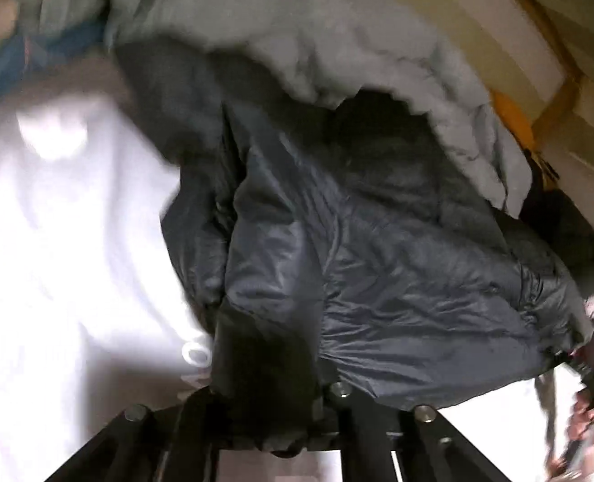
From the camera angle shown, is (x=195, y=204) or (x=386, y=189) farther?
(x=386, y=189)

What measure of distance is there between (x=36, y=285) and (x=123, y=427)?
109 mm

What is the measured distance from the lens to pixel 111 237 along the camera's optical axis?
0.463 ft

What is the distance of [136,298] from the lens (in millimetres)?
126

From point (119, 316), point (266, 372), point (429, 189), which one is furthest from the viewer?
point (429, 189)

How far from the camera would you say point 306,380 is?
0.087 meters

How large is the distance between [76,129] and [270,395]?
0.276 metres

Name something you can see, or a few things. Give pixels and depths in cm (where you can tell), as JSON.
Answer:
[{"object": "dark quilted puffer jacket", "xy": [391, 270]}, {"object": "pale grey duvet", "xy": [346, 44], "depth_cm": 41.2}, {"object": "white bed sheet", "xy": [29, 256]}]

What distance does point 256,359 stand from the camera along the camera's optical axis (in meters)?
0.092

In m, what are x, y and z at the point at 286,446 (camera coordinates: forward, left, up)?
(0.068, 0.002, -0.063)

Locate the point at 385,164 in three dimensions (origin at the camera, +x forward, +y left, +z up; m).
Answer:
(0.276, -0.094, 0.082)

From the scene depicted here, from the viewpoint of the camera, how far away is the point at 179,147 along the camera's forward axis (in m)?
0.188

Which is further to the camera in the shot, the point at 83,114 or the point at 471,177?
the point at 471,177

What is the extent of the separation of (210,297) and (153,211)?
3.12 inches

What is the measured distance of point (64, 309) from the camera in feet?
0.338

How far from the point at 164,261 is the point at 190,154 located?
0.284 ft

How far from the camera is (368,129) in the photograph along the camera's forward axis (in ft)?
0.903

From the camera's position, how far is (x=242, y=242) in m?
0.126
